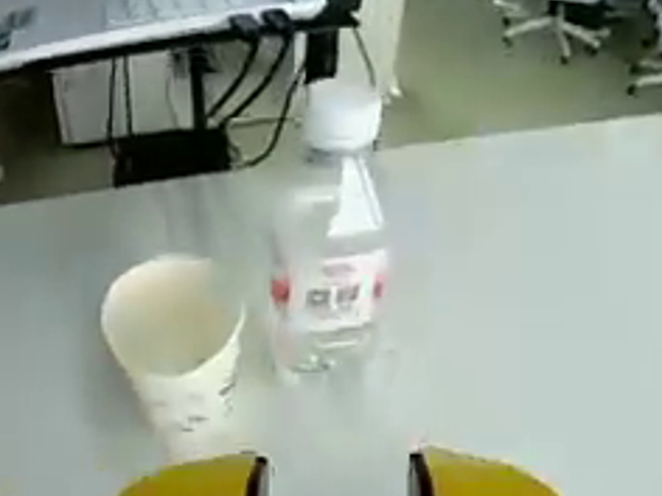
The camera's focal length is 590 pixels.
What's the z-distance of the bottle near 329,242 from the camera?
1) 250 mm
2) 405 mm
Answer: 1
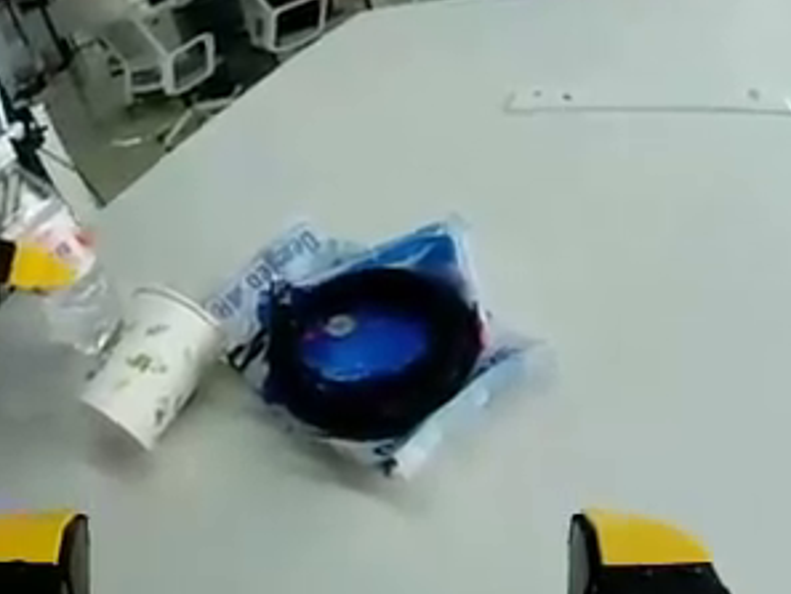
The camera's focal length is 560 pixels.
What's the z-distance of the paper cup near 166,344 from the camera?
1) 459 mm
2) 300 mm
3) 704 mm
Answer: 2
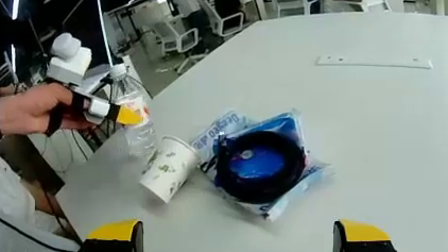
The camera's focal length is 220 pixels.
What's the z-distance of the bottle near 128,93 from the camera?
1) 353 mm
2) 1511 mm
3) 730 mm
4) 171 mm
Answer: 1
